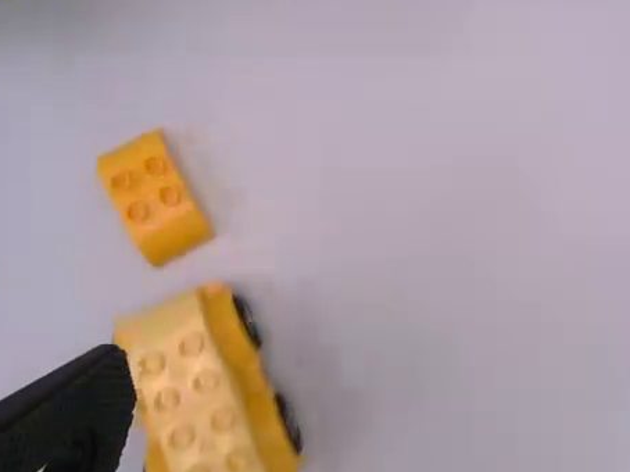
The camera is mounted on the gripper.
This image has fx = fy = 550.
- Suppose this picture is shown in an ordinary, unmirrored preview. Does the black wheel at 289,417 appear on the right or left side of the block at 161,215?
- right
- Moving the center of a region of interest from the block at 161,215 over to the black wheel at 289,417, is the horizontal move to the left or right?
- right
